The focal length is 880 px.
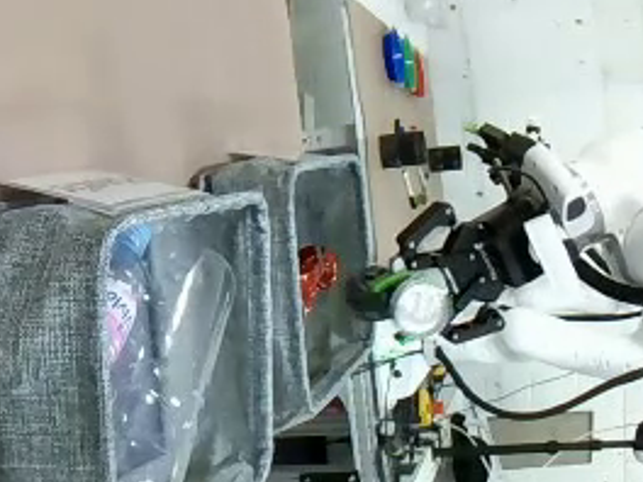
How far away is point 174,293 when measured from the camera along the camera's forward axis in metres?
0.65

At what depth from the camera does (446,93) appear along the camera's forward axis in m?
3.58

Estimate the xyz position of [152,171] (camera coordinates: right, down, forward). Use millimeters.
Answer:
(-132, -57, 691)

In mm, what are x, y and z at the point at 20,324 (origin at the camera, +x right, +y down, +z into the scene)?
(-134, 36, 377)

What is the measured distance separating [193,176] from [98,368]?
408mm

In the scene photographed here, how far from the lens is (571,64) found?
3.43 meters

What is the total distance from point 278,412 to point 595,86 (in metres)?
3.00

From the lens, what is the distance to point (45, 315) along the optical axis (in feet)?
1.23

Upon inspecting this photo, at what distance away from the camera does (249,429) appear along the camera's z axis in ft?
2.19

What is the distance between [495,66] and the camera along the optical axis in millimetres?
3502

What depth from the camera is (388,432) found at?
2.15 m

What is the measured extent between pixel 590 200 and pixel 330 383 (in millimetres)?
309

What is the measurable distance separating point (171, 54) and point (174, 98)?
3.9cm

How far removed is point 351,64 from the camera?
1.86 metres

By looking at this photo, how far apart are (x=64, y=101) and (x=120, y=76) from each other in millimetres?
90

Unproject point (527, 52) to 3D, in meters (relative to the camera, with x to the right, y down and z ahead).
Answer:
(0.831, -0.770, 3.464)

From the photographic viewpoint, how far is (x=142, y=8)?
69.8 centimetres
